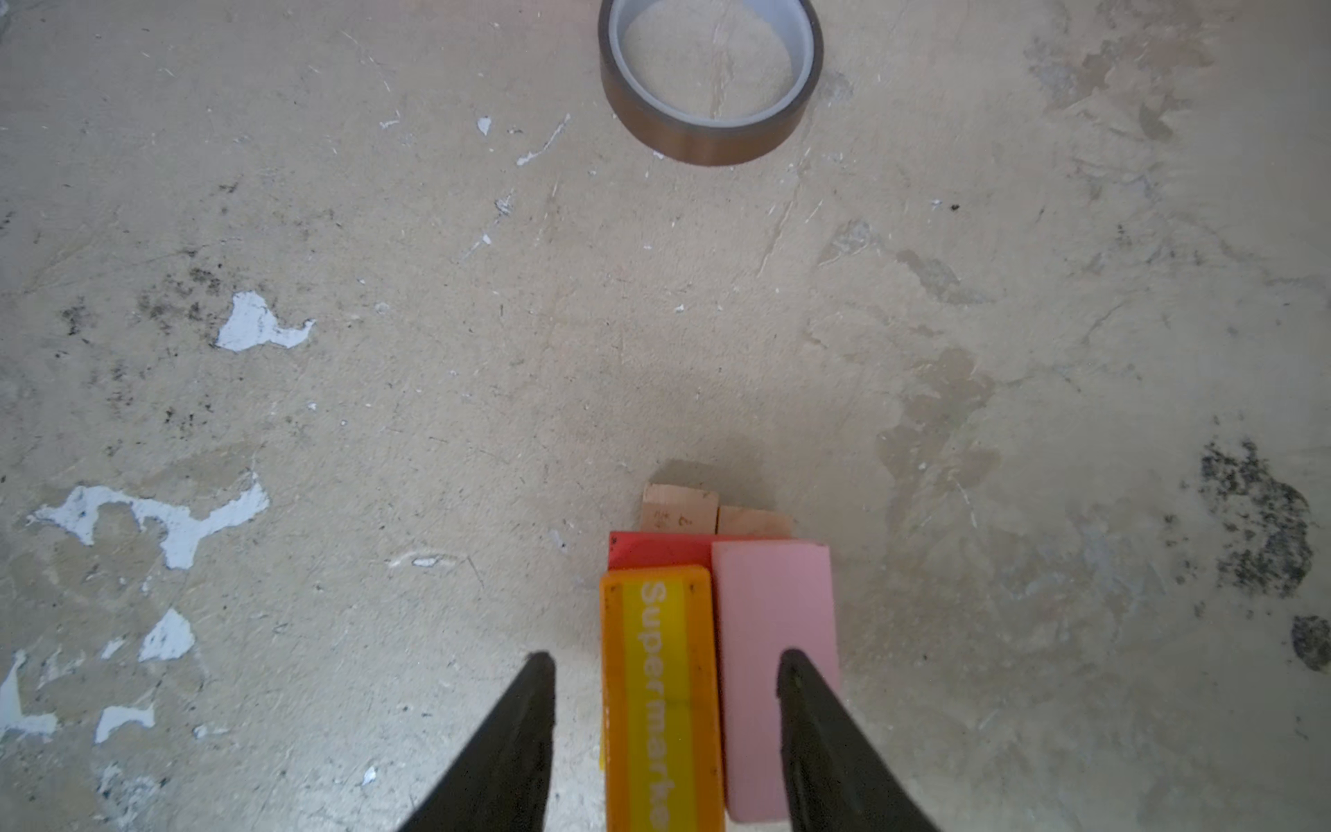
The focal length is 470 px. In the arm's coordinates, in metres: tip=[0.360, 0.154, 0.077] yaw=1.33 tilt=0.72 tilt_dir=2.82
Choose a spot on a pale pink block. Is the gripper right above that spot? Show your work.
Pale pink block: pixel (773, 633)
Where the gripper would land: (653, 655)
Offset right in the image: about 0.030 m
Offset up in the image: about 0.003 m
Image right, in the arm's axes = (cos(yaw), sin(yaw)) = (cos(1.33), sin(1.33)) = (0.238, 0.971)
Image up, in the arm's axes = (-sin(yaw), cos(yaw)) = (-0.971, 0.238)
Move = offset right * image right + offset up * image up = 0.030 * (0.238, 0.971) + 0.003 * (-0.971, 0.238) = (0.004, 0.030) m
New position = tip + move = (0.360, 0.154) + (0.004, 0.030) = (0.364, 0.184) m
Length of the move = sqrt(0.004^2 + 0.030^2) = 0.030 m
Lined up (within 0.02 m)? 0.030 >= 0.02, so no
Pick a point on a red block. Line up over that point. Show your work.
Red block: pixel (649, 552)
Where the gripper would land: (653, 655)
Offset right in the image: about 0.000 m
Offset up in the image: about 0.022 m
Image right, in the arm's axes = (cos(yaw), sin(yaw)) = (cos(1.33), sin(1.33)) = (0.238, 0.971)
Image up, in the arm's axes = (-sin(yaw), cos(yaw)) = (-0.971, 0.238)
Move = offset right * image right + offset up * image up = 0.000 * (0.238, 0.971) + 0.022 * (-0.971, 0.238) = (-0.021, 0.005) m
New position = tip + move = (0.360, 0.154) + (-0.021, 0.005) = (0.339, 0.159) m
Length of the move = sqrt((-0.021)^2 + 0.005^2) = 0.022 m
Lined up before the move (within 0.02 m)? 0.022 >= 0.02, so no
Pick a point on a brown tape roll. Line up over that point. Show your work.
Brown tape roll: pixel (709, 78)
Where the gripper would land: (653, 655)
Offset right in the image: about 0.027 m
Offset up in the image: about 0.206 m
Image right, in the arm's axes = (cos(yaw), sin(yaw)) = (cos(1.33), sin(1.33)) = (0.238, 0.971)
Image up, in the arm's axes = (-sin(yaw), cos(yaw)) = (-0.971, 0.238)
Move = offset right * image right + offset up * image up = 0.027 * (0.238, 0.971) + 0.206 * (-0.971, 0.238) = (-0.194, 0.075) m
New position = tip + move = (0.360, 0.154) + (-0.194, 0.075) = (0.166, 0.229) m
Length of the move = sqrt((-0.194)^2 + 0.075^2) = 0.208 m
Lined up before the move (within 0.02 m)? 0.208 >= 0.02, so no
